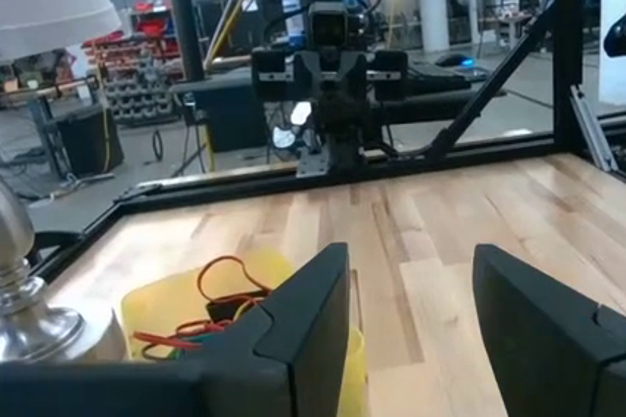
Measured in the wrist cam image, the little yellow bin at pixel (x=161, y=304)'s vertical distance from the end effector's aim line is 0.150 meters down.
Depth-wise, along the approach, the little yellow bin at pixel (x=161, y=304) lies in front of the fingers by 0.202 meters.
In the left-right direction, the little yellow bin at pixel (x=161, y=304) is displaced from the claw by 0.165 meters to the left.
